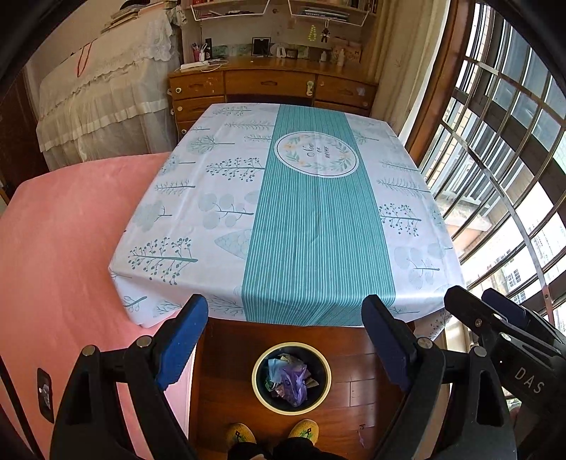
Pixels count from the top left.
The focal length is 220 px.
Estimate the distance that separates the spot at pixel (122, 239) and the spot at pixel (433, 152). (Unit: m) 1.246 metres or so.
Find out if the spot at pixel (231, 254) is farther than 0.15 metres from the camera Yes.
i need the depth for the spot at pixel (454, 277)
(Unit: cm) Maybe 31.5 centimetres.
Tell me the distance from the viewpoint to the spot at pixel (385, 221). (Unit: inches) It's 14.9 inches away.
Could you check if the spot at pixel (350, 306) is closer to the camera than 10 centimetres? No.
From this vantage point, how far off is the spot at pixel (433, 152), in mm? Roughly 834 millimetres.
